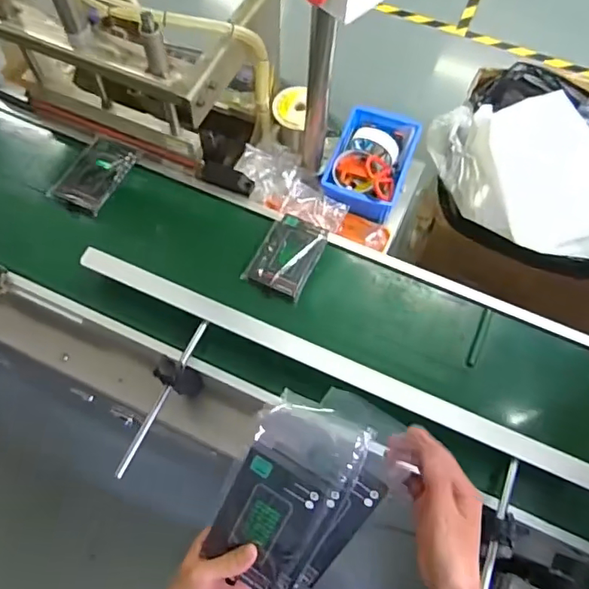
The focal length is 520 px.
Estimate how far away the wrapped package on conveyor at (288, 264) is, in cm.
82.3
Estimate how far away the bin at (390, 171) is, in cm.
96.1
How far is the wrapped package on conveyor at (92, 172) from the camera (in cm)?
88.6
